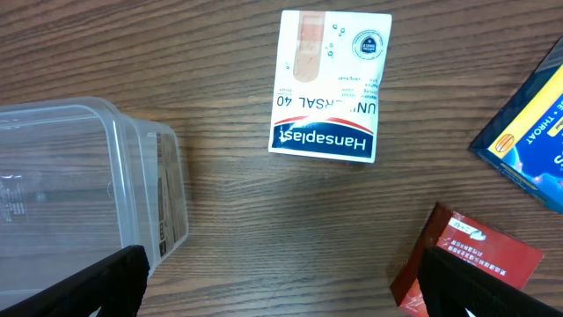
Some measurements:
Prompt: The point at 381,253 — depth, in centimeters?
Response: approximately 24.8 centimeters

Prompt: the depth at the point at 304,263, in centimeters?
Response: approximately 25.6 centimeters

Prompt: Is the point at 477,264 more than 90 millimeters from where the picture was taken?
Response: yes

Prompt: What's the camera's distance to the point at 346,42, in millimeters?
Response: approximately 203 millimeters

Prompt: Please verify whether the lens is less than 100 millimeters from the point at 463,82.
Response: no

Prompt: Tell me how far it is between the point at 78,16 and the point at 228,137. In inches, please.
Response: approximately 7.3 inches

